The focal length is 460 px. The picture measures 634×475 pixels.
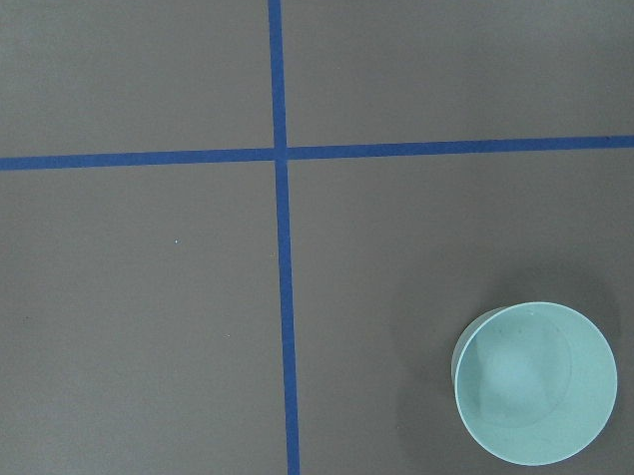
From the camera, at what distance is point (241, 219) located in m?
0.377

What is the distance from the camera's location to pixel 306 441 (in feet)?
1.252

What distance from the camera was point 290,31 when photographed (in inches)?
14.75

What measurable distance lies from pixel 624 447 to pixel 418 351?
195 millimetres

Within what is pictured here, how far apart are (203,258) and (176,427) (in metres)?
0.140

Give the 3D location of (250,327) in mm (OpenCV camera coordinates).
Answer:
(-55, 74, 379)

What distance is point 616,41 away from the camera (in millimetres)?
382

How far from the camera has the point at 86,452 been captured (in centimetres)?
37.7

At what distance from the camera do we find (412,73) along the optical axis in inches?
14.87

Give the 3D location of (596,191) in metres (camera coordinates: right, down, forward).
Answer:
(0.232, -0.039, 0.384)

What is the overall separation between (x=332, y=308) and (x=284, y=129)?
152 millimetres

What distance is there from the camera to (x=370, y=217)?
0.379 metres

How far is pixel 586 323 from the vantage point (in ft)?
1.121

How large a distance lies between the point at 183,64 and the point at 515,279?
0.323m

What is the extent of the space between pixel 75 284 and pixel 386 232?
0.840 ft

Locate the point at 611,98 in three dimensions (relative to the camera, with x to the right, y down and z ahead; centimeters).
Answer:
(24.5, -11.6, 38.3)

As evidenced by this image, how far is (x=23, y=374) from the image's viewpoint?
0.375 metres

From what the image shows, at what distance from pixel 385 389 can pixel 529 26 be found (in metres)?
0.321
